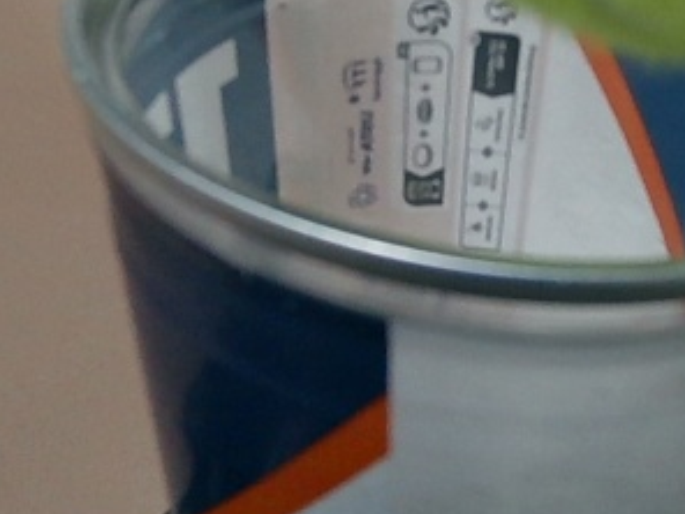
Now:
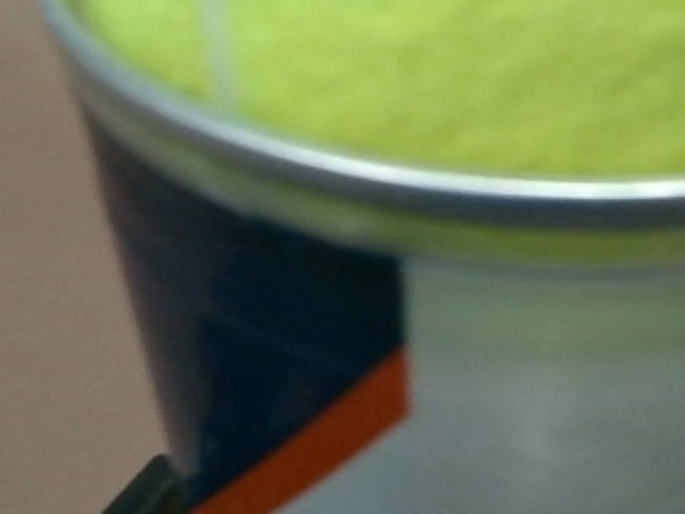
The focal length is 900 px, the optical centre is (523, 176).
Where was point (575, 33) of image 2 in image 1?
moved
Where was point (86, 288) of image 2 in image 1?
[81, 253]
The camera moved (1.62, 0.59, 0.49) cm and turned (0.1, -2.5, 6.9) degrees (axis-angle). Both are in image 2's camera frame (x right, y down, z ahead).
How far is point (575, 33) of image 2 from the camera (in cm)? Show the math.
Match in image 1: it moved, so can't triangulate
Estimated depth ≈ 6.4 cm
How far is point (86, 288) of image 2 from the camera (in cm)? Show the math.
Match in image 1: (81, 253)
Lens distortion: small
Corrected for the turn = (81, 253) rotated by (-0.1, 2.5, -6.9) degrees = (141, 302)
Parallax in x = 141 - 86 = 55 px
Pixels from centre = 141 - 523 = -382 px
Depth = (focal length * move right - pixels from centre * move ahead) / parallax = (900 * 1.62 - (-382) * 0.49) / 55 = (1458 - (-187.18)) / 55 = 1645.18 / 55 = 29.9 cm
